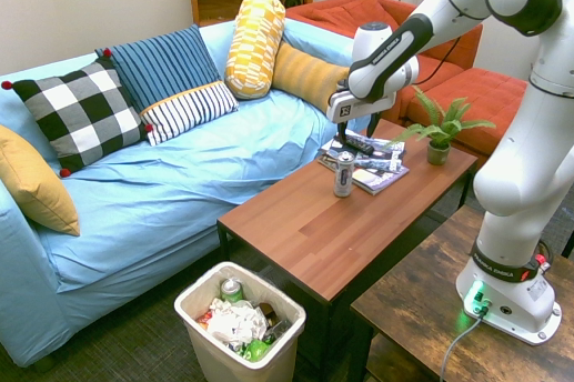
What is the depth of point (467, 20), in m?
0.797
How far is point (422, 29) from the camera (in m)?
0.821
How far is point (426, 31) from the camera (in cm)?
82.0
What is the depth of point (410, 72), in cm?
99.9
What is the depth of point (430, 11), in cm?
81.6
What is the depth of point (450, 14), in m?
0.798
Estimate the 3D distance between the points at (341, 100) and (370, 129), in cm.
18.4
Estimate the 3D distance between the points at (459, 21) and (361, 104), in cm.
39.3
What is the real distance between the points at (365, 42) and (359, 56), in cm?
3.8
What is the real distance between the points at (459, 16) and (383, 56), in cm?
16.3
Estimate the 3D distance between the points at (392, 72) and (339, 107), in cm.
24.0
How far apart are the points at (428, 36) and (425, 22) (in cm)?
2.4
